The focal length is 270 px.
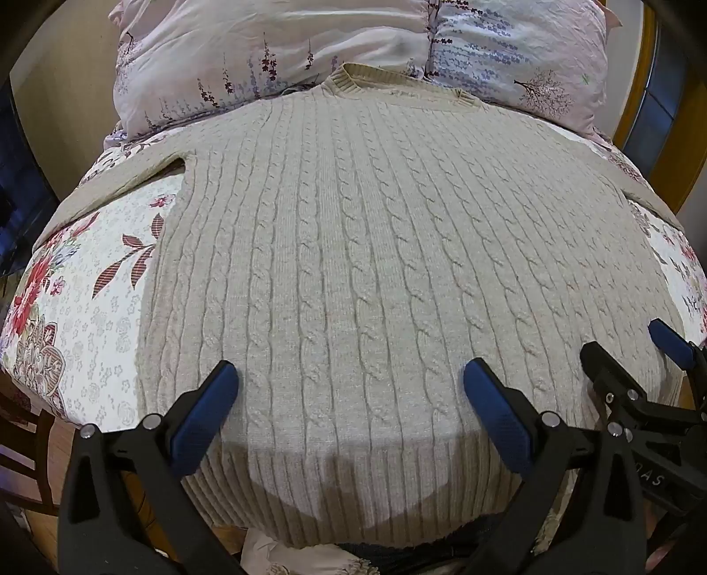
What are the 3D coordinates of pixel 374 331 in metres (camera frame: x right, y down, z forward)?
(0.010, 0.019, 0.123)

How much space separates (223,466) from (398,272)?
12.7cm

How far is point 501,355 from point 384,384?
5.8cm

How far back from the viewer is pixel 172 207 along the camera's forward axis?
0.576 ft

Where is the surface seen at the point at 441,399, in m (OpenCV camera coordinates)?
(0.038, 0.047, 0.105)

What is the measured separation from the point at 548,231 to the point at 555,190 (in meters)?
0.08

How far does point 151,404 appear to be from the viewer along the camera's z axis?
0.10 meters

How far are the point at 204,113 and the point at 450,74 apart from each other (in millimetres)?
402

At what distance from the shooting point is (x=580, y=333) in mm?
115

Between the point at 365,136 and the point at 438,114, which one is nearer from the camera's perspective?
the point at 365,136

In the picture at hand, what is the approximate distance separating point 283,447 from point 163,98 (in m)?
0.47

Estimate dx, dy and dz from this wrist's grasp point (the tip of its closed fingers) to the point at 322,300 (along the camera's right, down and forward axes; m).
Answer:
(-0.014, -0.029, 0.001)

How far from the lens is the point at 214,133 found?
26.0 centimetres

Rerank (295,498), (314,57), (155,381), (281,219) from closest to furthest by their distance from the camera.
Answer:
(295,498) < (155,381) < (281,219) < (314,57)

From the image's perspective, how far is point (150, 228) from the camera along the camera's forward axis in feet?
0.57

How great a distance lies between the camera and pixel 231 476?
0.286 ft

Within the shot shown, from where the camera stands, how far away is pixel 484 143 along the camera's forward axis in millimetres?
237

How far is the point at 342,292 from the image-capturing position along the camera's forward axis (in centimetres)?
13.4

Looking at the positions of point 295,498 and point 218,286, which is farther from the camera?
point 218,286

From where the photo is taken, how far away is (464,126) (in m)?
0.26

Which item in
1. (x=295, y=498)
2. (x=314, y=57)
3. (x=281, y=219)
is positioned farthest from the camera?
(x=314, y=57)

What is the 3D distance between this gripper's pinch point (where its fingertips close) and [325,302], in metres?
0.03

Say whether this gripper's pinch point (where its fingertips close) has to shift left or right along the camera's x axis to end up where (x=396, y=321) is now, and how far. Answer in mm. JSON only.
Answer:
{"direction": "right", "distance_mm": 21}

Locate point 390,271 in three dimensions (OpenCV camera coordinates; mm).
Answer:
(20, -9, 140)

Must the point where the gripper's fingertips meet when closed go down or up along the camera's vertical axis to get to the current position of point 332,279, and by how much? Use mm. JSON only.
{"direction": "up", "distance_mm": 40}

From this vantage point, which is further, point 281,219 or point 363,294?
point 281,219

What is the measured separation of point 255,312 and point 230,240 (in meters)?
0.06
